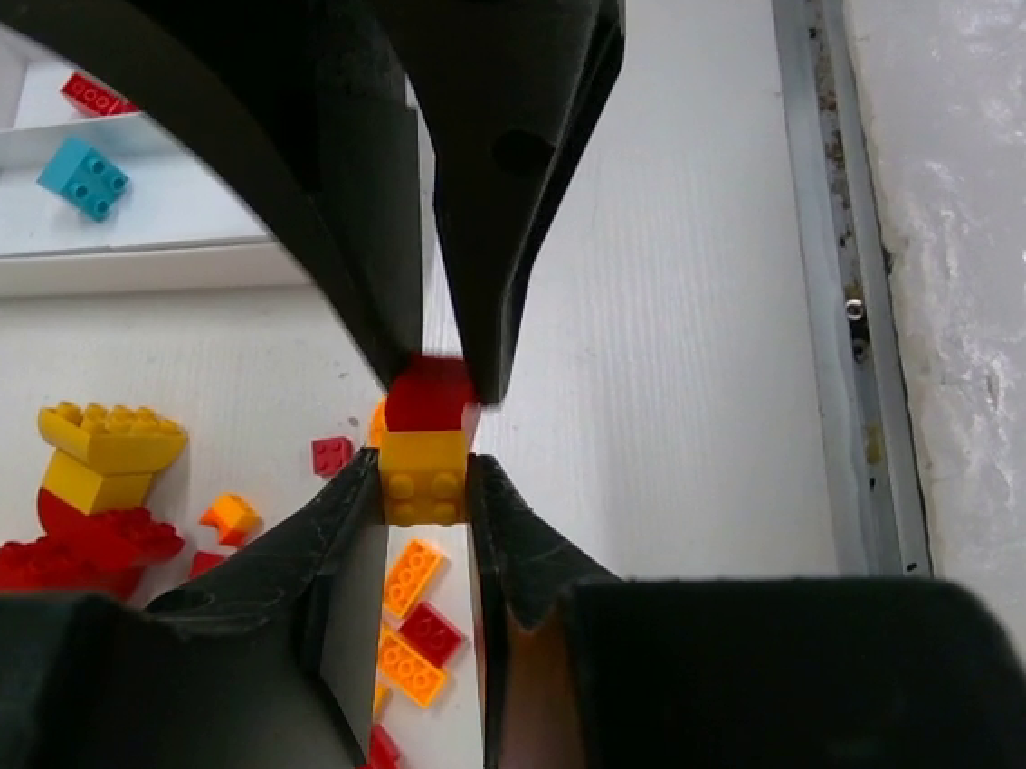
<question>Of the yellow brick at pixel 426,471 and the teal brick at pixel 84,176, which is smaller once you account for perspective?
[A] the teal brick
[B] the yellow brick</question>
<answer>B</answer>
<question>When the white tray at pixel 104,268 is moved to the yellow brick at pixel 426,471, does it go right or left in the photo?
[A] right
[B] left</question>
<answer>A</answer>
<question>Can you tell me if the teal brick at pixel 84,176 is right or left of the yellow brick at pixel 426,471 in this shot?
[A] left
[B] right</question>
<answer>A</answer>
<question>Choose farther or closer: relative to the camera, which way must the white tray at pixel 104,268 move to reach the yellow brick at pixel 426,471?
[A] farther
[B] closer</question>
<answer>B</answer>
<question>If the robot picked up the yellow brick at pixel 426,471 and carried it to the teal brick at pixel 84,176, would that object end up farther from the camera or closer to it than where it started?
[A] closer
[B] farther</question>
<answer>B</answer>
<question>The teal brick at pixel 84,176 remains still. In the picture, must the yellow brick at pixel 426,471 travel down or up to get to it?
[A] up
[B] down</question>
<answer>A</answer>
